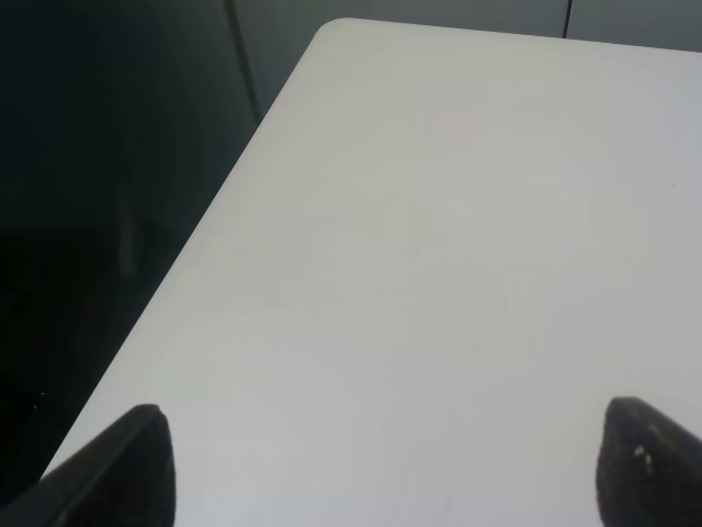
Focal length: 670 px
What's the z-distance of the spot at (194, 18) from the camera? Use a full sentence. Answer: The distance between the lens and the spot at (194, 18) is 0.932 m.
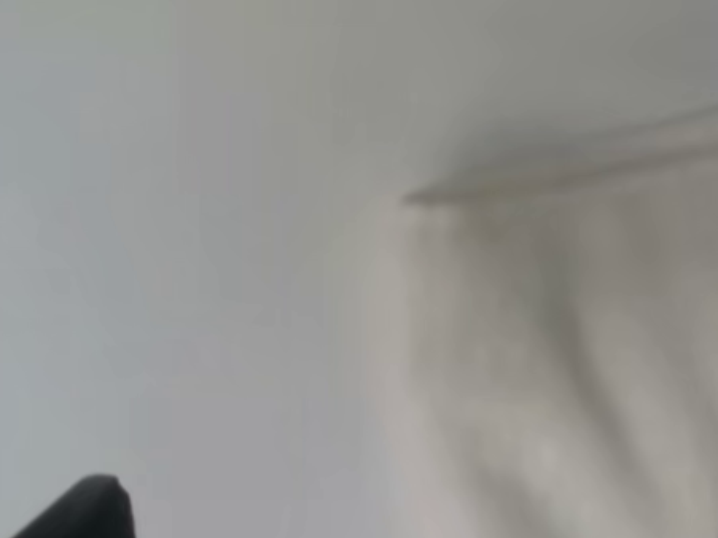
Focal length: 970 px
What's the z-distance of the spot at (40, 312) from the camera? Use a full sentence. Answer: The distance between the lens and the spot at (40, 312) is 0.223 m.
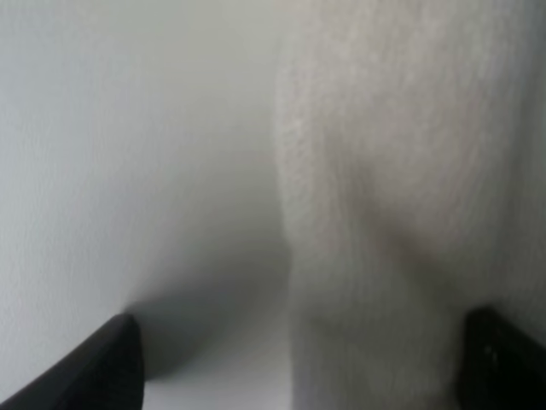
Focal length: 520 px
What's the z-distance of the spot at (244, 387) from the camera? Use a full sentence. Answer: The distance between the lens and the spot at (244, 387) is 0.123 m.
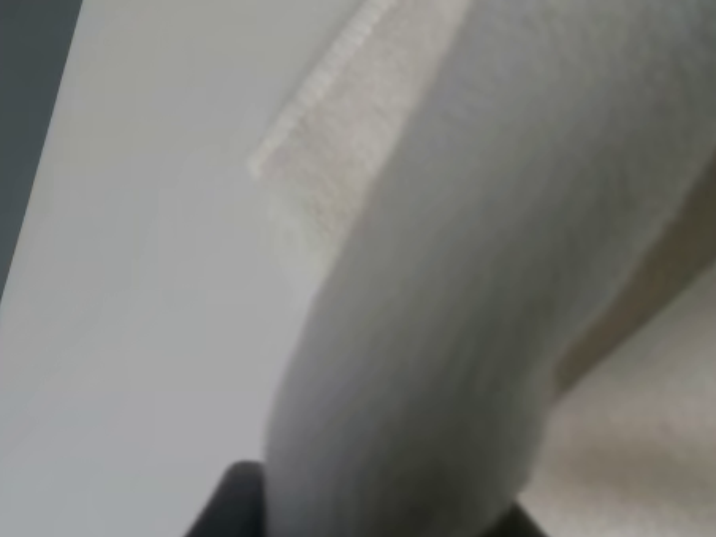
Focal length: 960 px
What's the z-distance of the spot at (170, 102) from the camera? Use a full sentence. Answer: The distance between the lens and the spot at (170, 102) is 0.262 m.
